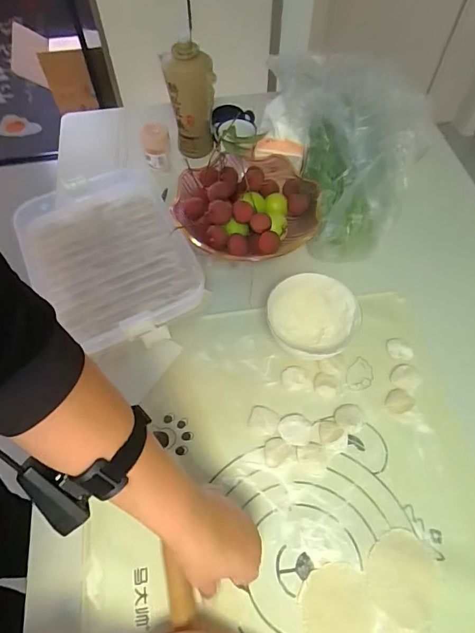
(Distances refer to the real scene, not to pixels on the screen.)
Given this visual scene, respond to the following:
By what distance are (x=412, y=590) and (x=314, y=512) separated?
0.417ft

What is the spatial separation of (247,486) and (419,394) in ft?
0.865

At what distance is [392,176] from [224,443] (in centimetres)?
45.8

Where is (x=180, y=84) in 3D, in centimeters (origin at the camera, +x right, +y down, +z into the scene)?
(-9.2, -37.3, 66.1)

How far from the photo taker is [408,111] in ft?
2.111

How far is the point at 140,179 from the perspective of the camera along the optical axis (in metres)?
0.674

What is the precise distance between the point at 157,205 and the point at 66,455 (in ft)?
1.497

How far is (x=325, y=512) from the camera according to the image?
501mm

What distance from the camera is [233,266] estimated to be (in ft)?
2.196

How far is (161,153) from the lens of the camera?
0.742 m

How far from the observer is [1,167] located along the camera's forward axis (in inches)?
67.69

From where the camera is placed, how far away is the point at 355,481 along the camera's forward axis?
51.9cm

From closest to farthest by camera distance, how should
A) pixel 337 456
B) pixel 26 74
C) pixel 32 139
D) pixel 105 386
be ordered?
pixel 105 386, pixel 337 456, pixel 26 74, pixel 32 139

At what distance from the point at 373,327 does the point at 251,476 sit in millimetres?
279

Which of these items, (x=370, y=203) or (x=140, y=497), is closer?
(x=140, y=497)

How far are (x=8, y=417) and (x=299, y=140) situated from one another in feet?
2.137

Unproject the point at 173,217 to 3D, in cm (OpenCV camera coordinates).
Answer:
(-10.3, -15.8, 66.2)

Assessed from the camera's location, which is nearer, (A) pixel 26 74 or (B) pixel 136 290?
(B) pixel 136 290

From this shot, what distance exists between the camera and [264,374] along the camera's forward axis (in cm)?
58.9

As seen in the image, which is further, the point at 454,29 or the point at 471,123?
the point at 471,123

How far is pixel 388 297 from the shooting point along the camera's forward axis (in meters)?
0.645

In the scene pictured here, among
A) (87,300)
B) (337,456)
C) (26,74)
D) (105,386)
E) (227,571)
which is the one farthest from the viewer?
(26,74)

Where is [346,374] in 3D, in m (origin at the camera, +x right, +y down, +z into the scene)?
(0.154, 0.082, 0.585)
